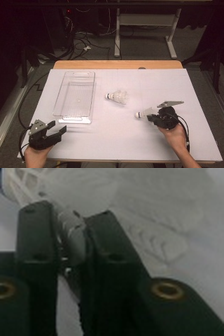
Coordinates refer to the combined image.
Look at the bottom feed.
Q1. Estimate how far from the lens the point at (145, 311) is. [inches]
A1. approx. 2.8in

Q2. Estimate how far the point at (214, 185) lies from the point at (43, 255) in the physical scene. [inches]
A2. approx. 3.7in

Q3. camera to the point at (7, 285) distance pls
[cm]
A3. approx. 7.2cm

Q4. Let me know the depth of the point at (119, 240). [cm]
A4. approx. 8.8cm

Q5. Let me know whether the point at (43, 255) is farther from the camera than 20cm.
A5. no

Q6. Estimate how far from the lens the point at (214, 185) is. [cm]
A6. approx. 15.2cm

